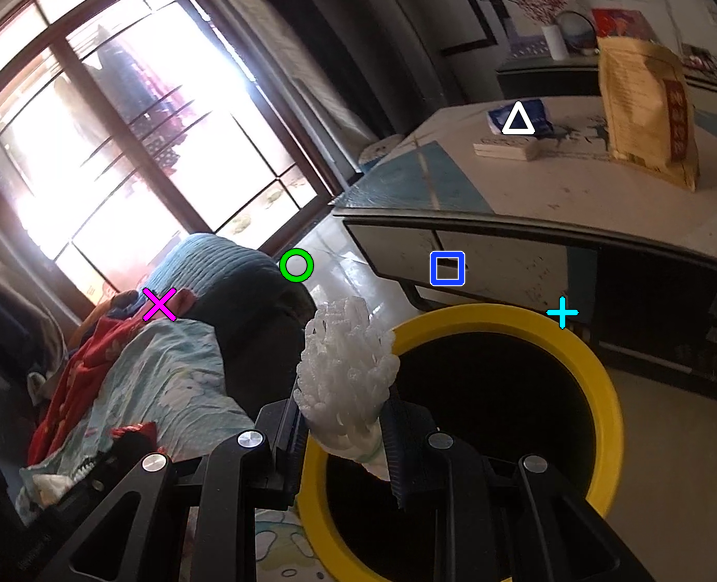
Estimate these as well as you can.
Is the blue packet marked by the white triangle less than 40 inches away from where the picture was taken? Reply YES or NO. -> YES.
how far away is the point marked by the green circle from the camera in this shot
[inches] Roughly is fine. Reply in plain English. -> Roughly 70 inches.
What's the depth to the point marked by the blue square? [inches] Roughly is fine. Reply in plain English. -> Roughly 29 inches from the viewpoint.
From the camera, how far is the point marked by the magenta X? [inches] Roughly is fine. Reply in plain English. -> Close to 27 inches.
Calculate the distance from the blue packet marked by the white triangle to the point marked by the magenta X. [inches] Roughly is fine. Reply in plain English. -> approx 40 inches
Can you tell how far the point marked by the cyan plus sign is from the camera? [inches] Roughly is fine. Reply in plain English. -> I'd estimate 22 inches.
